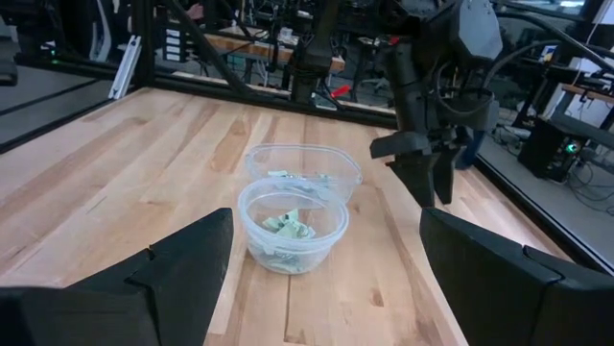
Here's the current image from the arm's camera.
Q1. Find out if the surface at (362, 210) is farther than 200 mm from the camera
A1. Yes.

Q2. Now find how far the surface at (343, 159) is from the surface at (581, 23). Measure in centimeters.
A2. 396.2

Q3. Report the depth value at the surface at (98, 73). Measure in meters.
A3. 0.693

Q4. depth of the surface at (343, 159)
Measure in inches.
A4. 21.4

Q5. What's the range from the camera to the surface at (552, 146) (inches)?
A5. 109.3

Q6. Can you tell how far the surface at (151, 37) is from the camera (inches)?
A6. 26.0

